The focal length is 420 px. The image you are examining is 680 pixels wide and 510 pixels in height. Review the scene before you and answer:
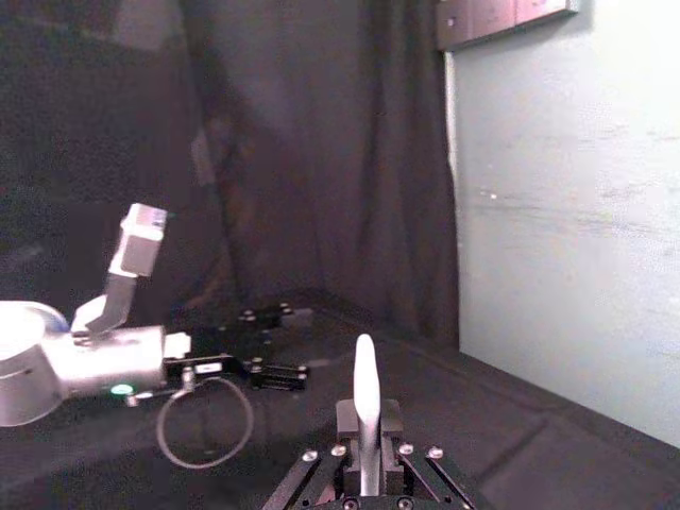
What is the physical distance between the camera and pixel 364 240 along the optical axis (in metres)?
0.94

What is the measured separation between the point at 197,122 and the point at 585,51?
662 mm

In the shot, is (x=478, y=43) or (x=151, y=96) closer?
(x=151, y=96)

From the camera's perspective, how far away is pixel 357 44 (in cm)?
82.7

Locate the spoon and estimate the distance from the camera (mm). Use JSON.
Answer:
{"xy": [364, 388], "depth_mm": 150}

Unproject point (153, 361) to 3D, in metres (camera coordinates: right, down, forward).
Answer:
(-0.168, 0.096, 0.376)

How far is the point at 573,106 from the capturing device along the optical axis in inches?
27.07

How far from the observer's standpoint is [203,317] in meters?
0.83

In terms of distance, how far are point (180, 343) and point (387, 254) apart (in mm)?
614

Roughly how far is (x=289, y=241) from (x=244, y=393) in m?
0.42

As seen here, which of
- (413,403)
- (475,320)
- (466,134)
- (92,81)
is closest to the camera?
(413,403)

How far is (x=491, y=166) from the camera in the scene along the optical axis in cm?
84.3

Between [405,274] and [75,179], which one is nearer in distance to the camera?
[75,179]

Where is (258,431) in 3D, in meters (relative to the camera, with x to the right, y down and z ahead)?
(-0.090, 0.198, 0.467)

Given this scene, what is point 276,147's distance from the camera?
833mm

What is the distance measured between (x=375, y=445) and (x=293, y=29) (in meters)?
0.81

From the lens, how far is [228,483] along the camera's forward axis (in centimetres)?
40.0

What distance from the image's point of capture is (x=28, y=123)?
65.1cm
